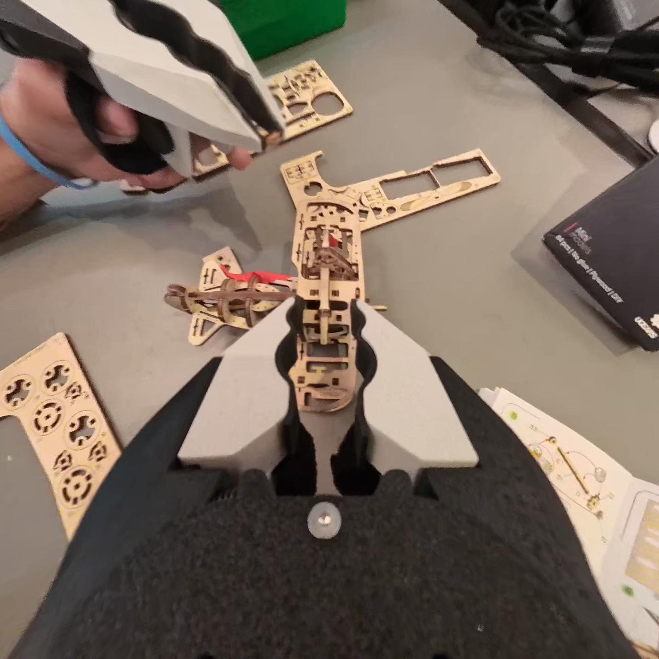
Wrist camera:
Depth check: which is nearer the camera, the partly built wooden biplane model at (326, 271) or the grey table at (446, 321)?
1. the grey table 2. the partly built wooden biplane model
2

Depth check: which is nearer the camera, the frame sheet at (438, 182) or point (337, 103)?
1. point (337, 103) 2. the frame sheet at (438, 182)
2

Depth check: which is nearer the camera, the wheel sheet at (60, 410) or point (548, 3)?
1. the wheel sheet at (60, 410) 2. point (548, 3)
1

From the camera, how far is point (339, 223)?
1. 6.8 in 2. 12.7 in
1

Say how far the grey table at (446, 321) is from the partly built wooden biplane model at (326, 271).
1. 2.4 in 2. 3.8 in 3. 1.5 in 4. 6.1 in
2

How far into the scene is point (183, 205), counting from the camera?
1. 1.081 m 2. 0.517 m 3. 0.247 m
3

